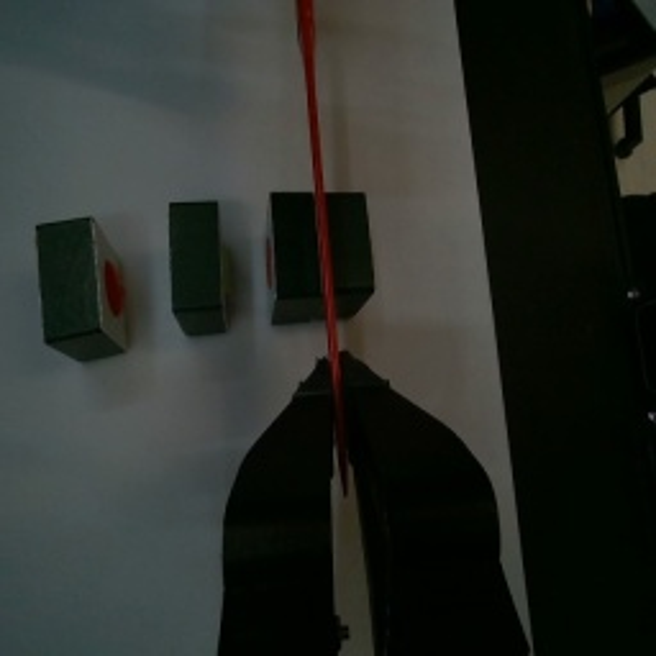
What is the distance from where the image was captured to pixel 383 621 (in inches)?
3.82

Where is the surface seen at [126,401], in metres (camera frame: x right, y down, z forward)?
(-0.086, 0.023, 0.167)

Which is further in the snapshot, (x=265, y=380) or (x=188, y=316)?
(x=265, y=380)

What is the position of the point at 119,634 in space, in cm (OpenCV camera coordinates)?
(-8.2, 8.9, 15.2)

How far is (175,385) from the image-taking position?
0.171 m

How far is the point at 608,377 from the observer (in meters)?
0.205

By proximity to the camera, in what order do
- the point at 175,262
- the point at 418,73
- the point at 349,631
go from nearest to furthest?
the point at 175,262 < the point at 349,631 < the point at 418,73

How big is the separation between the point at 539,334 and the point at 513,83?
0.368ft

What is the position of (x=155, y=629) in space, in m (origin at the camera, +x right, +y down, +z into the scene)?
(-0.069, 0.089, 0.154)

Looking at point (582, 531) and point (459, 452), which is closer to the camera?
point (459, 452)

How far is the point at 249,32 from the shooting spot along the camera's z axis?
0.206 m

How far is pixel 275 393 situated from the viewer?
17.7cm

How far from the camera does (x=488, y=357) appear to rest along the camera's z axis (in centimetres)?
19.6

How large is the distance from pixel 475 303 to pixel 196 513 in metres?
0.150

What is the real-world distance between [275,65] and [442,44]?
0.096 m

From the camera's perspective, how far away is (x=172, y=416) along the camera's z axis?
0.553 ft

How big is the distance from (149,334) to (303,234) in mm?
78

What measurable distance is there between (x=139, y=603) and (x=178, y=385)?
6.6 centimetres

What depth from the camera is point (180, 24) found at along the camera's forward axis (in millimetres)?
201

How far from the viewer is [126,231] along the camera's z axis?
0.586 ft

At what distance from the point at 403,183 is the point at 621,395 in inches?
5.55

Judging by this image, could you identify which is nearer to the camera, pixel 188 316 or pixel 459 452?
pixel 459 452

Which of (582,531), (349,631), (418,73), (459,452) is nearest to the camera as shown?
(459,452)
